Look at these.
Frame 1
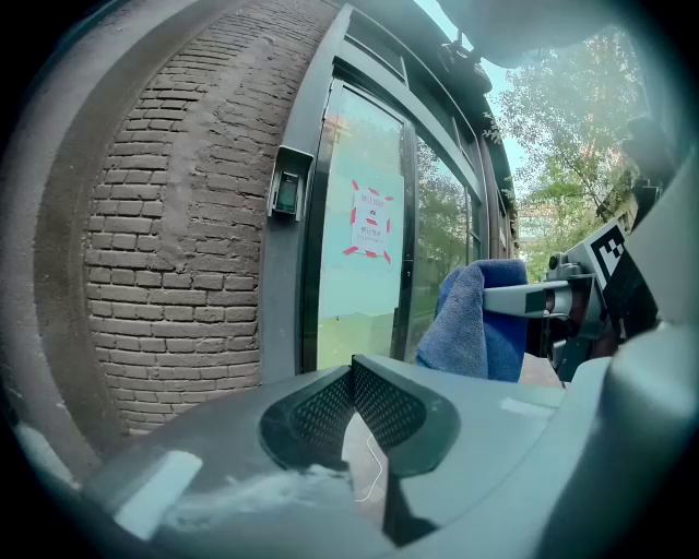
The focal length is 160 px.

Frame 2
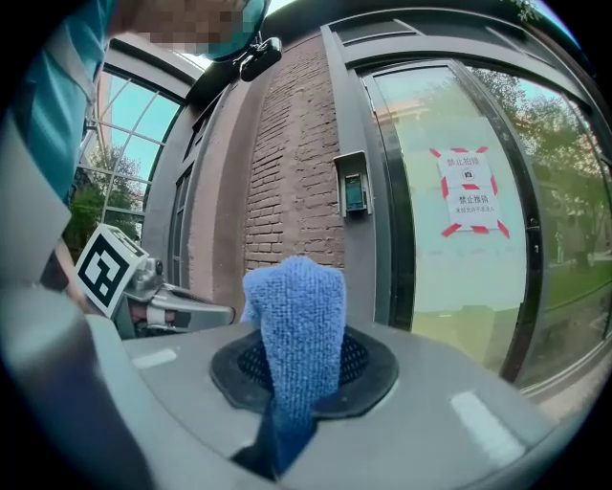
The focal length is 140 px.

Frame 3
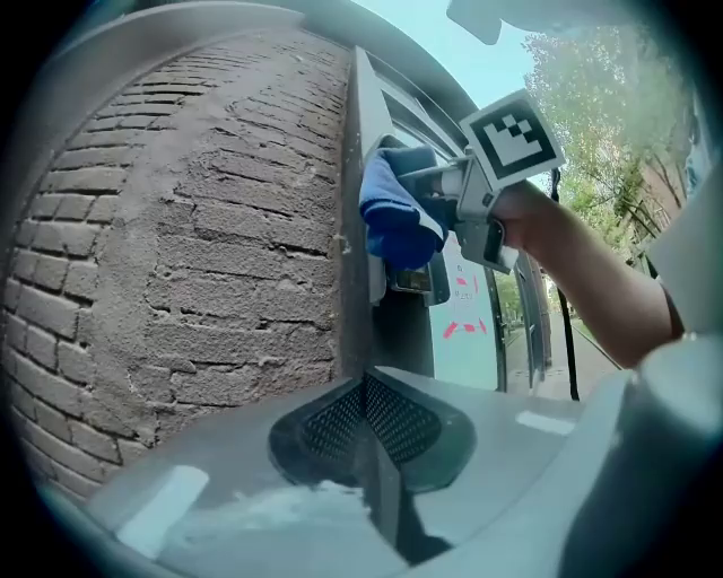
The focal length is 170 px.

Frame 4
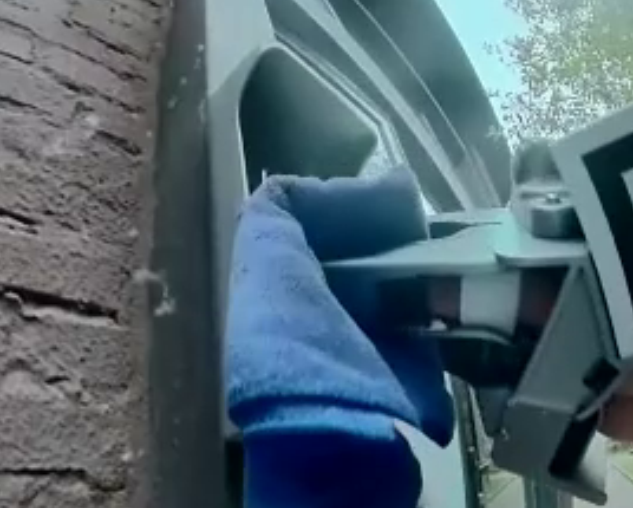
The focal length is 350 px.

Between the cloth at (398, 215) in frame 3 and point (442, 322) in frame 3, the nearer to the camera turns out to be the cloth at (398, 215) in frame 3.
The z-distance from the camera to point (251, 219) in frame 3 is 0.26 m.
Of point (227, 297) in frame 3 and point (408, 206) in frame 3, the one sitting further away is point (227, 297) in frame 3.
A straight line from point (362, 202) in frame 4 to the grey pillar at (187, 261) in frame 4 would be 0.13 m long.
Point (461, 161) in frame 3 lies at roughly 0.12 m from the camera.
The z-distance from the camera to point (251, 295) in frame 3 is 0.24 m.
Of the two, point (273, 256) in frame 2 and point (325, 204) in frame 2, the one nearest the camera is point (325, 204) in frame 2.
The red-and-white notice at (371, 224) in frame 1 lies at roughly 1.02 m from the camera.
